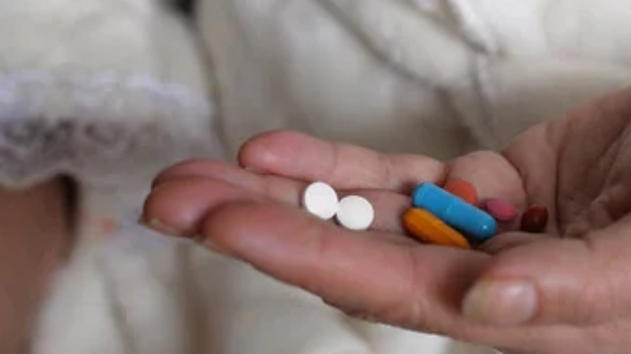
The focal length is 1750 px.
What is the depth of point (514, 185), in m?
0.41
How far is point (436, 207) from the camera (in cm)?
38.4
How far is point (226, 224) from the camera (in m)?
0.34
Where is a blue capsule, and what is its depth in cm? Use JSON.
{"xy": [455, 211], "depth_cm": 38.2}
